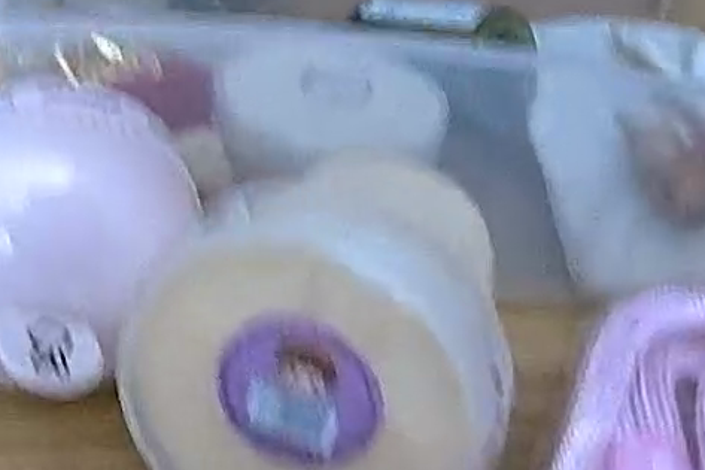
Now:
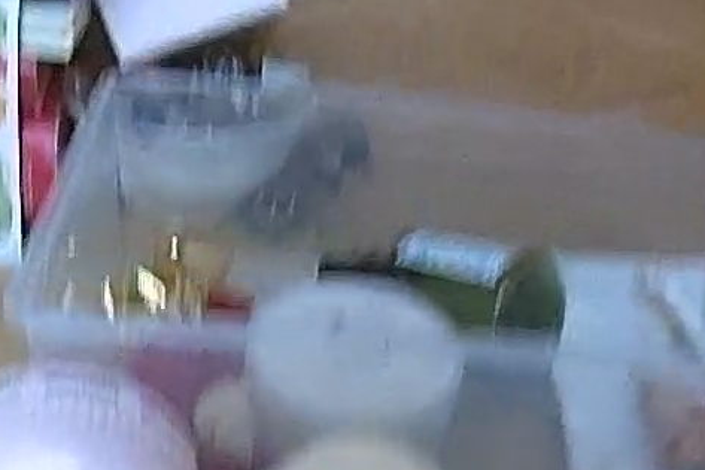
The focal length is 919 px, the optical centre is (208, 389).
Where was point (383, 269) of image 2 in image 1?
[349, 26]
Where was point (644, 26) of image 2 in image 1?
out of view
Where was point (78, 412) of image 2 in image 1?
[80, 117]
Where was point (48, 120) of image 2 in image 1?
out of view
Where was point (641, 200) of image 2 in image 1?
out of view
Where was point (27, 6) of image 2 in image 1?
out of view
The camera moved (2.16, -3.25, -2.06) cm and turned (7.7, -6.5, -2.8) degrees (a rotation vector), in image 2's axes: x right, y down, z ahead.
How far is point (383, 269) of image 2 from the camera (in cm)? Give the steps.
Match in image 1: (349, 26)
Lens distortion: too large to triangulate
Estimated depth ≈ 29.5 cm
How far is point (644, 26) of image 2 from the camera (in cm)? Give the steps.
Match in image 1: out of view, so can't triangulate
Estimated depth ≈ 41.1 cm
